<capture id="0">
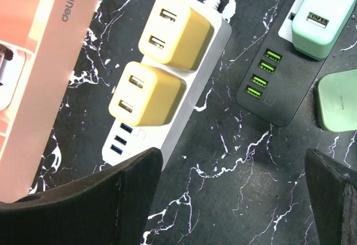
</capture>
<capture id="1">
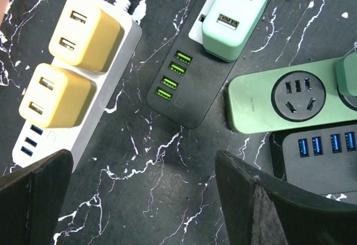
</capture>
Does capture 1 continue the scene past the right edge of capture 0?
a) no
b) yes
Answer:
b
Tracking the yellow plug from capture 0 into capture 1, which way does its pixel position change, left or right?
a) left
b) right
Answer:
a
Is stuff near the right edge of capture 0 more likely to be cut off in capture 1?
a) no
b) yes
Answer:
a
